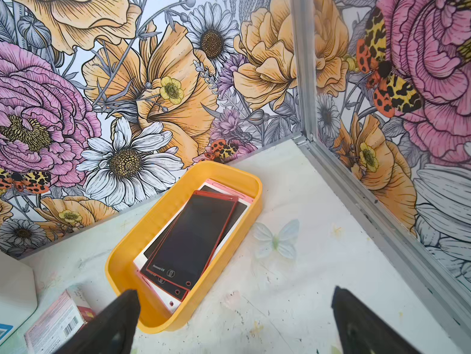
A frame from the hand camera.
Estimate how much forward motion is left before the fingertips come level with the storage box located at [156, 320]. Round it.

15 cm or so.

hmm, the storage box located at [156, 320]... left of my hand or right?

The storage box located at [156, 320]? left.

